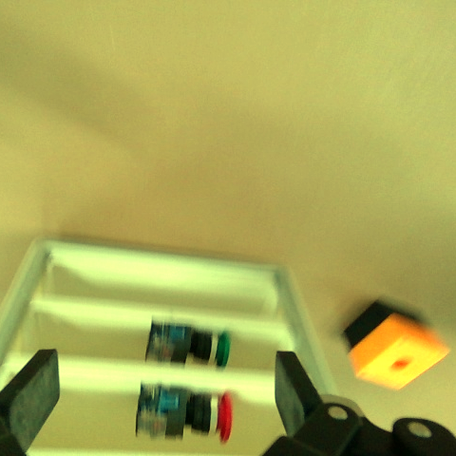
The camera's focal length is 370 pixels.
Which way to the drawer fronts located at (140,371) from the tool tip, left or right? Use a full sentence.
The lateral correction needed for the drawer fronts located at (140,371) is to the left.
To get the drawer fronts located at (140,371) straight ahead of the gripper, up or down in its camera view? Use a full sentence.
Pointing the TCP at the drawer fronts located at (140,371) means moving it in the image down.
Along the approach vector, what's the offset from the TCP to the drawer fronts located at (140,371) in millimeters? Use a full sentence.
Looking down the gripper's axis, the fingertips are behind the drawer fronts located at (140,371) by 128 millimetres.
